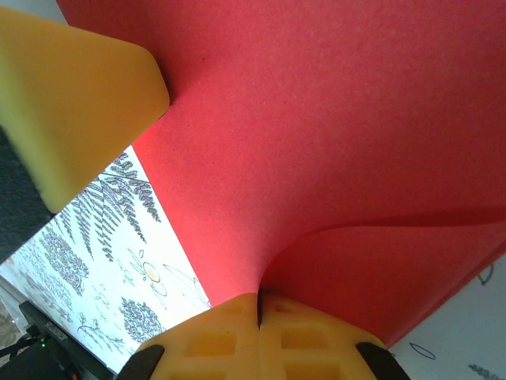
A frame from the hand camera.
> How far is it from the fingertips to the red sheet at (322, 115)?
Close to 6.2 centimeters.
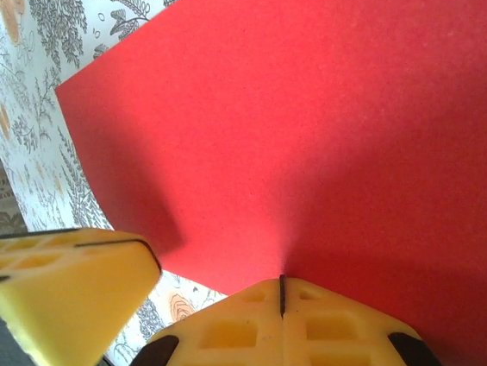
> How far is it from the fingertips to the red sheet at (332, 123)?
Close to 5.2 centimeters.
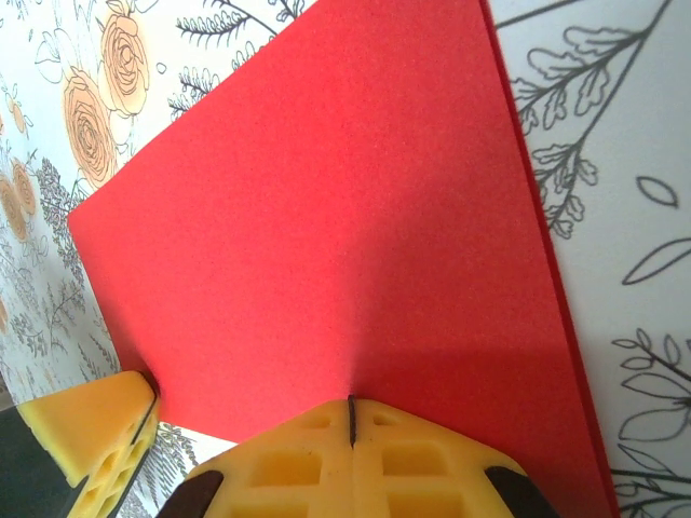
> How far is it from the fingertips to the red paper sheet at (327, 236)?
Close to 4.1 centimeters.
